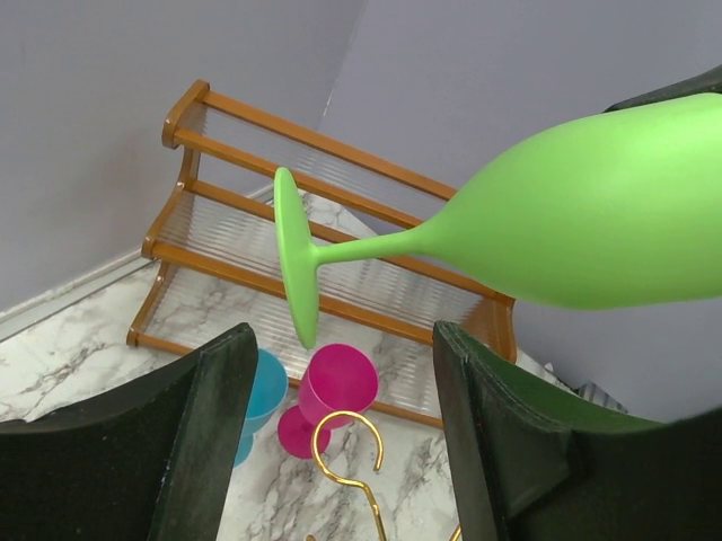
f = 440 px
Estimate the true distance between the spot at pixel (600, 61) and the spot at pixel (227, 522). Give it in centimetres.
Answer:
Approx. 78 cm
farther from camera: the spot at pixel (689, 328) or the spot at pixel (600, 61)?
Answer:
The spot at pixel (689, 328)
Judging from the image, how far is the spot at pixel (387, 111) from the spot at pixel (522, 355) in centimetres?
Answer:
Approx. 54 cm
